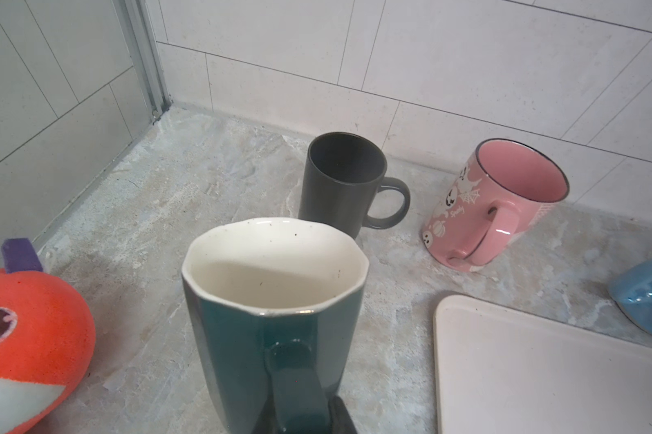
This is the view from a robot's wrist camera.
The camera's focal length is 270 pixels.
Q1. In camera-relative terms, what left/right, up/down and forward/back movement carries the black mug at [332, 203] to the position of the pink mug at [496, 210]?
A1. right by 147 millimetres; down by 9 millimetres; back by 25 millimetres

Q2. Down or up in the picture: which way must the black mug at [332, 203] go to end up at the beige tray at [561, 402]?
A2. down

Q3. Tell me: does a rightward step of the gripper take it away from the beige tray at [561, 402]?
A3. no

